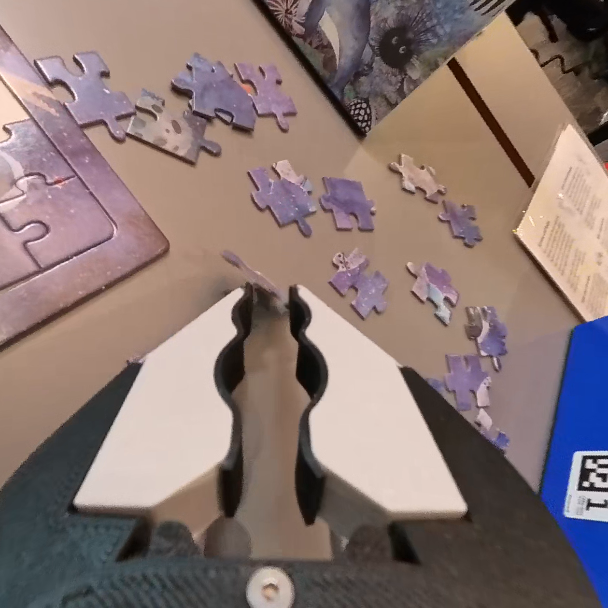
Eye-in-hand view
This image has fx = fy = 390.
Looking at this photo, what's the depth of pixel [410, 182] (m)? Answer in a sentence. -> Its depth is about 0.263 m.
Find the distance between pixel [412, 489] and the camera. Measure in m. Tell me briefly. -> Roughly 0.067 m.
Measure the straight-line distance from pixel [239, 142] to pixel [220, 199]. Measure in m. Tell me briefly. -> 0.038 m
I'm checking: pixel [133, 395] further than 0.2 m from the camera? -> No.
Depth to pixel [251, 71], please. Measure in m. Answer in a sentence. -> I'd say 0.219 m.
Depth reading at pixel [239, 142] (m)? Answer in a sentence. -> It's about 0.199 m away.
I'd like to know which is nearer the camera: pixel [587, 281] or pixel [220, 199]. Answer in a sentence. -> Pixel [220, 199] is in front.
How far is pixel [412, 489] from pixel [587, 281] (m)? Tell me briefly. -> Roughly 0.360 m in a straight line.
